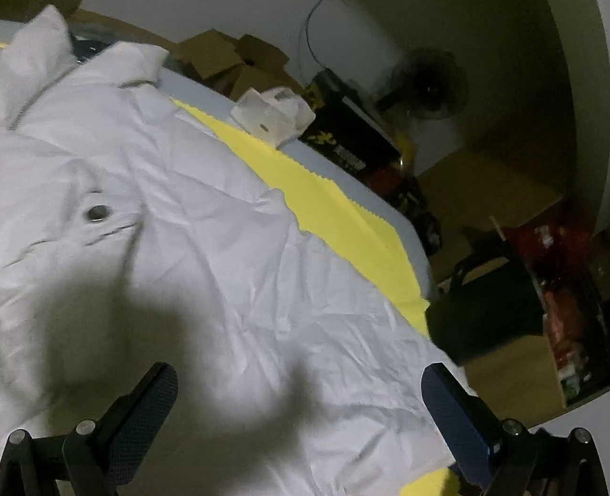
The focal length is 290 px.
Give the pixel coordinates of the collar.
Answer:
(69, 56)

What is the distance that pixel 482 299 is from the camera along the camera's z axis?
1.365 feet

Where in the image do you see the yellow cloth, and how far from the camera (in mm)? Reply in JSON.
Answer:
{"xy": [320, 189], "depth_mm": 453}

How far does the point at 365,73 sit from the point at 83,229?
5.533 feet

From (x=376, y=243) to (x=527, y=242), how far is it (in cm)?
141.9

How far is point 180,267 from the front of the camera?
191mm

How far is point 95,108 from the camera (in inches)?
7.55

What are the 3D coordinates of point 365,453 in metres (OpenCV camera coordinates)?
(0.050, 0.164, 0.188)

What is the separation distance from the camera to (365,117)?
1265mm

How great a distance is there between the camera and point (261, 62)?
107.9 cm

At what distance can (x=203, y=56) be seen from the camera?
2.817 feet

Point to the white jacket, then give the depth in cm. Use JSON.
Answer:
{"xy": [116, 208], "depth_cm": 16.9}

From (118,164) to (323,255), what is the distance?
22.9 centimetres

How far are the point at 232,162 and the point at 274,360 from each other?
0.666 feet

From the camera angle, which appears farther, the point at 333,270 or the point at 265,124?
the point at 265,124

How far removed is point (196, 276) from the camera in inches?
7.74

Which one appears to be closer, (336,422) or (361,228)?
(336,422)

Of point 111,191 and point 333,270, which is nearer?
point 111,191

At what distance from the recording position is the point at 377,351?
29.5cm

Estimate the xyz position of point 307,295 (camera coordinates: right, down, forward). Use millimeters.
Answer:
(2, 45, 275)
